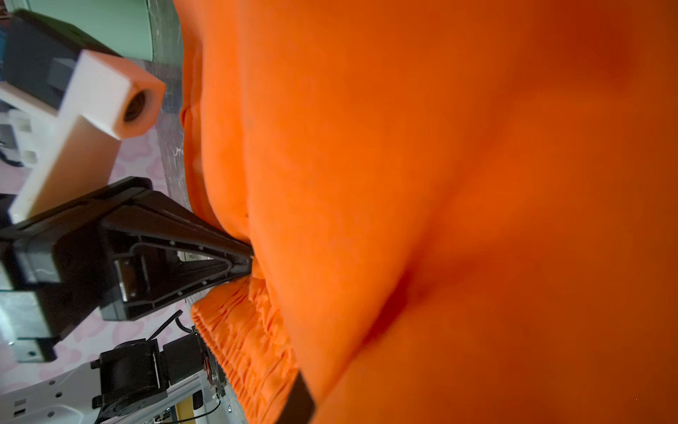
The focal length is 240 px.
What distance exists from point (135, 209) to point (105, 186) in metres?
0.031

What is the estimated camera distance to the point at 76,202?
0.389 feet

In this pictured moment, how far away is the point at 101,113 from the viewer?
0.356ft

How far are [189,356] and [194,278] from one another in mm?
334

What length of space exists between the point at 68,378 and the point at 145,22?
510 millimetres

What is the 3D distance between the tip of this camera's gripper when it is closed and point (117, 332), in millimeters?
814

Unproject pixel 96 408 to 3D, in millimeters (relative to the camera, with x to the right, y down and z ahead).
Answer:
(-307, 233, 302)

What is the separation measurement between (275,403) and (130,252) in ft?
0.400

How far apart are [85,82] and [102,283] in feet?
0.323

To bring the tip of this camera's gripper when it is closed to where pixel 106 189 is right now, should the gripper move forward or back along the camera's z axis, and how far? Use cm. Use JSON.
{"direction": "forward", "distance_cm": 3.4}

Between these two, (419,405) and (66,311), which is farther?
(66,311)

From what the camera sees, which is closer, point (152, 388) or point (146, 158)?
point (152, 388)

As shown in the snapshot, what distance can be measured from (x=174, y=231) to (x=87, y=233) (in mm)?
36

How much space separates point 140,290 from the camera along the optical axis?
0.458ft

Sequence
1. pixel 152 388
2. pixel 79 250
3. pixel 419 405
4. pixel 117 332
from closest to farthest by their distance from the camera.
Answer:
1. pixel 419 405
2. pixel 79 250
3. pixel 152 388
4. pixel 117 332

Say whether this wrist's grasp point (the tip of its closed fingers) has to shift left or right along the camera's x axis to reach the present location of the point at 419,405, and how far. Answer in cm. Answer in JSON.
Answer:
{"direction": "right", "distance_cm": 1.8}

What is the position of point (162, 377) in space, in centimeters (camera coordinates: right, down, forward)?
(-26.5, 23.4, 36.0)

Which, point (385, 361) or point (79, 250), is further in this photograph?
point (79, 250)

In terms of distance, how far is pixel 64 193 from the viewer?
0.117 m

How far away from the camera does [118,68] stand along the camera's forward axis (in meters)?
0.106

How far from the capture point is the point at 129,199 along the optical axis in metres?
0.129

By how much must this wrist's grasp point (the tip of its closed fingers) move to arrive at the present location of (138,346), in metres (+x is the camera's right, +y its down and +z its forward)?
(-0.312, 0.144, 0.276)

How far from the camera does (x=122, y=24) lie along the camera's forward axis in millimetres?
389

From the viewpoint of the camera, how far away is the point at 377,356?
0.198 feet

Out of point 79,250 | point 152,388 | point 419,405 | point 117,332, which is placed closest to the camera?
point 419,405

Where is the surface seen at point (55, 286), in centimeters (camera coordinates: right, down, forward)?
(-13.4, 3.3, 11.2)

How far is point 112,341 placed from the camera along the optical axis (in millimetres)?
612
